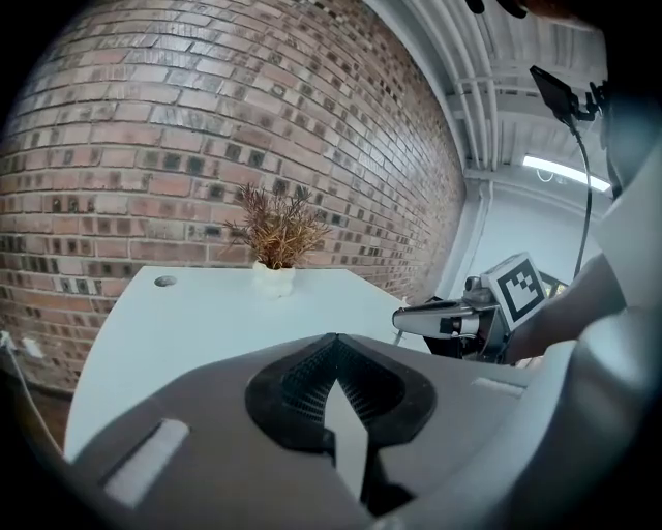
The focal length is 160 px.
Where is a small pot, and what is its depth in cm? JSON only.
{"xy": [274, 284], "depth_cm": 35.3}
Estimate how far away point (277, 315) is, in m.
0.317
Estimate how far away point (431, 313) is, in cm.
16.7
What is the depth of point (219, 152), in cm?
31.8
